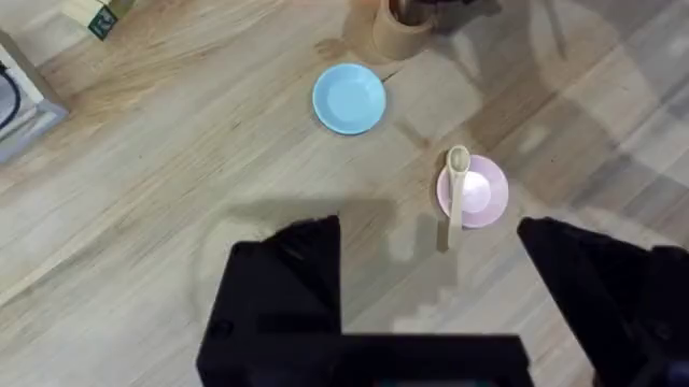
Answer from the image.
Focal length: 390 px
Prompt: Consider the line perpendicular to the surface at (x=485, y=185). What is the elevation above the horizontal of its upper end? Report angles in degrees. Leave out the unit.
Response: 79

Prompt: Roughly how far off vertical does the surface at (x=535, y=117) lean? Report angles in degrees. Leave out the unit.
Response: 90

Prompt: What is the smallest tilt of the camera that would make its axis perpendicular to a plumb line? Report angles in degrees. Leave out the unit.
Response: 81

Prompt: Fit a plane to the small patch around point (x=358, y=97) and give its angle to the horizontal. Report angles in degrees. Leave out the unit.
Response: 2

